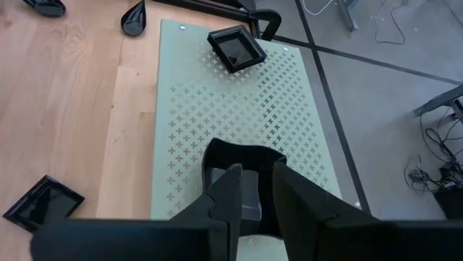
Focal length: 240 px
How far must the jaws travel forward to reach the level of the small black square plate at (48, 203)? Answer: around 0.163 meters
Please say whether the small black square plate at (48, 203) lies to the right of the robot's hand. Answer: no
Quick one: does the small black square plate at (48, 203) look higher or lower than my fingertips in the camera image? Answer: lower
